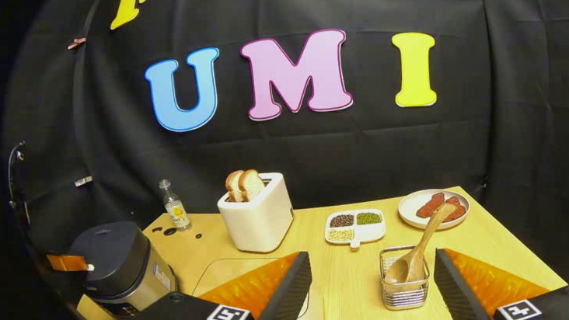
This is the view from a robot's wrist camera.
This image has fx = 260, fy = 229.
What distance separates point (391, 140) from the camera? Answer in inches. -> Approximately 32.9 in
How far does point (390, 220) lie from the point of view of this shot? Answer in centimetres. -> Approximately 62.7 cm
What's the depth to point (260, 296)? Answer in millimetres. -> Approximately 99 mm
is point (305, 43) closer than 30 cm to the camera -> No
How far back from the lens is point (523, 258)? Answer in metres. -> Approximately 0.298 m
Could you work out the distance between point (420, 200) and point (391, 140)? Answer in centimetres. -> Approximately 27.9 cm
